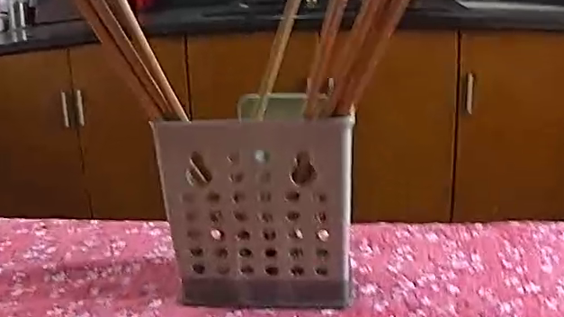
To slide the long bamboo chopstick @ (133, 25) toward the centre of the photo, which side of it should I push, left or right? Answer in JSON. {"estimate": "left"}
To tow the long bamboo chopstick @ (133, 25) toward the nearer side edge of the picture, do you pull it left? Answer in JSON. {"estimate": "yes"}
